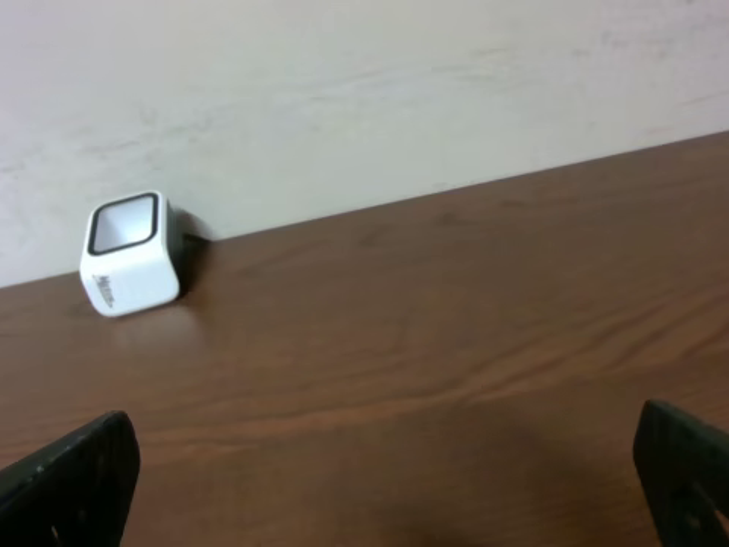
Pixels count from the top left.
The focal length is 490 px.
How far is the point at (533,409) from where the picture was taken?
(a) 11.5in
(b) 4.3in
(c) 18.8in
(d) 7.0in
(a)
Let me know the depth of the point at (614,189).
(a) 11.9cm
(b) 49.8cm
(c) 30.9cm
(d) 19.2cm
(b)
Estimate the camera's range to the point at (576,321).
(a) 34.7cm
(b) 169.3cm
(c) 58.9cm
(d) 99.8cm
(a)
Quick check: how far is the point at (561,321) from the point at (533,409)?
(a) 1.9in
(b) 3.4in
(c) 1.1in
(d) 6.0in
(b)
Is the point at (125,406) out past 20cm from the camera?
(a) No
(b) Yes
(b)
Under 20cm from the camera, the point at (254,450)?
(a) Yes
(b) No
(b)
